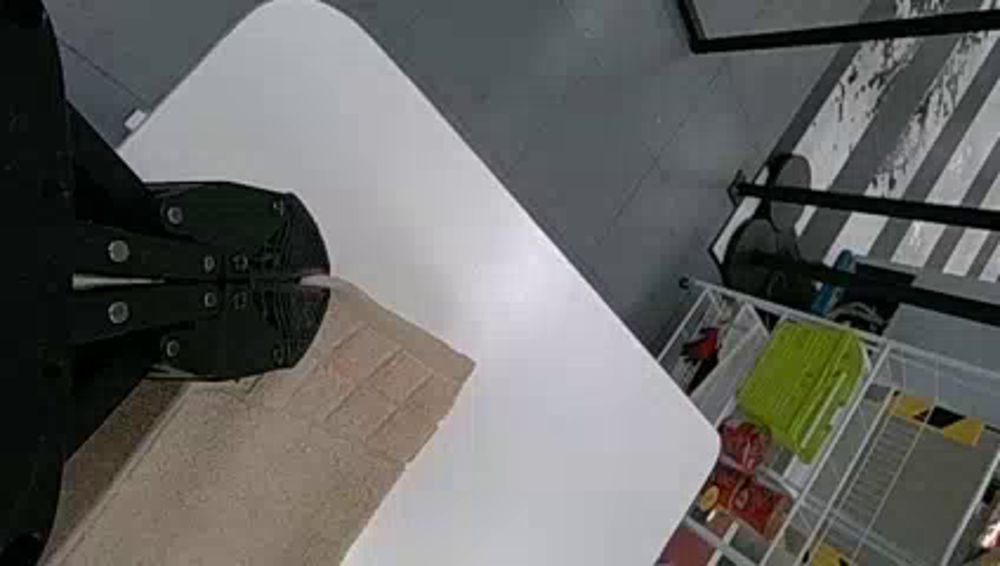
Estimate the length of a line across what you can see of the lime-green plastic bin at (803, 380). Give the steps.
Actual size: about 34.5 cm
Edges: (772, 433), (834, 328)
Apparent size = sqrt((834 - 772)^2 + (433 - 328)^2) = 122 px
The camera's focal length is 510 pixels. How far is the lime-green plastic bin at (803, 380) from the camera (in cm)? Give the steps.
Depth = focal length * actual size / apparent size = 510 * 34.5 / 122 = 144.2 cm
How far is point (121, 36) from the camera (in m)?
0.844
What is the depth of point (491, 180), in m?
0.303
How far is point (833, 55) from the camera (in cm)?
203.3
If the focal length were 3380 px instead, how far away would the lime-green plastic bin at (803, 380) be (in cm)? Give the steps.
Depth = focal length * actual size / apparent size = 3380 * 34.5 / 122 = 955.8 cm
